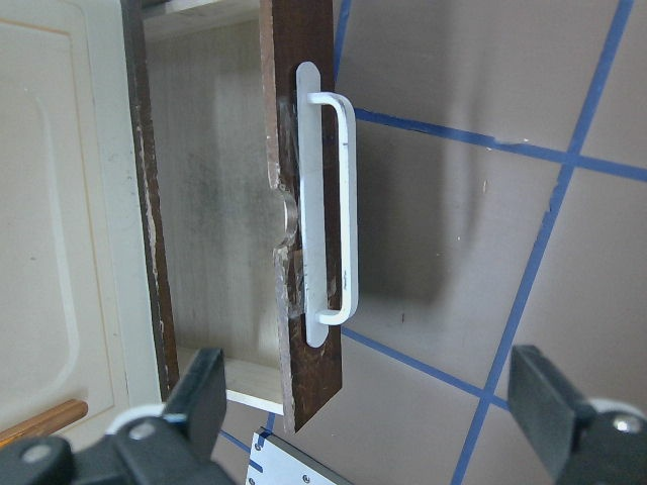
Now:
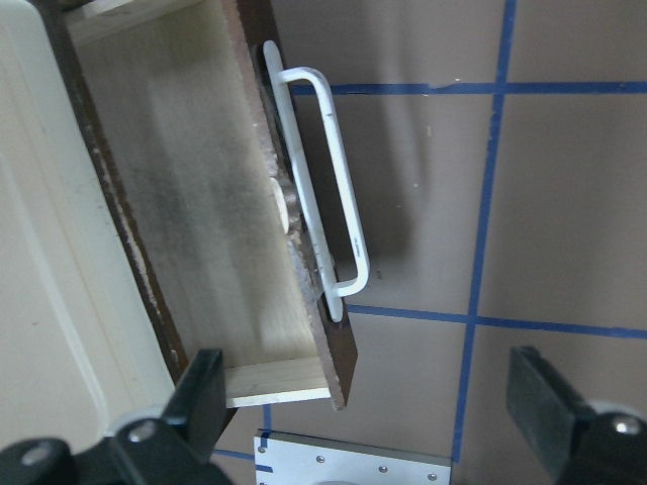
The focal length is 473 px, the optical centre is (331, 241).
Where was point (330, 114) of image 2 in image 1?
[345, 144]
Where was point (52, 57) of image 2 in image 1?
[124, 42]
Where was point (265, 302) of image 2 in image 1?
[268, 307]
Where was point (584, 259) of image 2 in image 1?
[628, 373]
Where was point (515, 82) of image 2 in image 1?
[589, 156]
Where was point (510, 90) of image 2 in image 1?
[581, 163]
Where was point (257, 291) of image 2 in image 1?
[263, 294]
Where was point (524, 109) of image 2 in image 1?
[593, 188]
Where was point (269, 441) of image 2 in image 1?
[266, 441]
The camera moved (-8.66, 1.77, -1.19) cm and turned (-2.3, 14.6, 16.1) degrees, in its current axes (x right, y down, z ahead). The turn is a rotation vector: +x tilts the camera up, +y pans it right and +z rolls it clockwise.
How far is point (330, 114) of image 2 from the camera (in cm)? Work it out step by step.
Same point in image 1: (345, 144)
Lens distortion: small
With the camera's turn undone = (345, 144) rotated by (2.3, -14.6, -16.1) degrees = (192, 138)
Disparity in x = 192 - 330 = -138 px
Pixels from centre = 192 - 331 = -139 px
Depth = (focal length · move right - pixels from centre · move ahead) / disparity = (473 · (-8.66) - (-139) · (-1.19)) / (-138) = (-4096.18 - 165.41) / (-138) = -4261.59 / (-138) = 30.9 cm
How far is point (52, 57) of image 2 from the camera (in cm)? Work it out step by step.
Same point in image 1: (124, 42)
Lens distortion: small
With the camera's turn undone = (124, 42) rotated by (2.3, -14.6, -16.1) degrees = (-110, 78)
Disparity in x = -110 - 52 = -162 px
Pixels from centre = -110 - 331 = -441 px
Depth = (focal length · move right - pixels from centre · move ahead) / disparity = (473 · (-8.66) - (-441) · (-1.19)) / (-162) = (-4096.18 - 524.79) / (-162) = -4620.97 / (-162) = 28.5 cm
